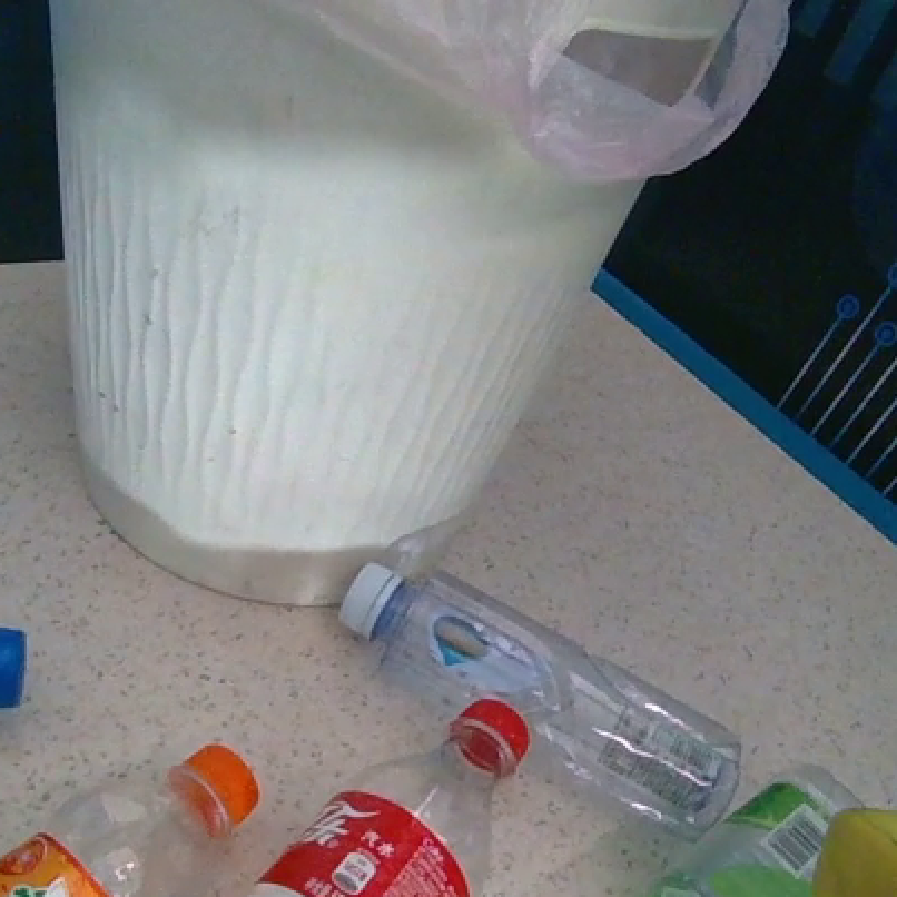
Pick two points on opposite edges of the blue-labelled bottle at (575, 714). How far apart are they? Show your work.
Physical size ≈ 18.0 cm
Opposite edges: (349, 589), (729, 799)
Apparent size = sqrt((729 - 349)^2 + (799 - 589)^2) = 434 px
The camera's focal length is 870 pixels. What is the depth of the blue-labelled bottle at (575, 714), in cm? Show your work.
Distance from the camera = focal length * physical size / apparent size = 870 * 18.0 / 434 = 36.1 cm
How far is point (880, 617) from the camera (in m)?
0.534
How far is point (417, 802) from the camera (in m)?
0.298
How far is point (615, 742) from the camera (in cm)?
35.4
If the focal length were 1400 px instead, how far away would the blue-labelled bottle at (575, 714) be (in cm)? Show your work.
Distance from the camera = focal length * physical size / apparent size = 1400 * 18.0 / 434 = 58.1 cm
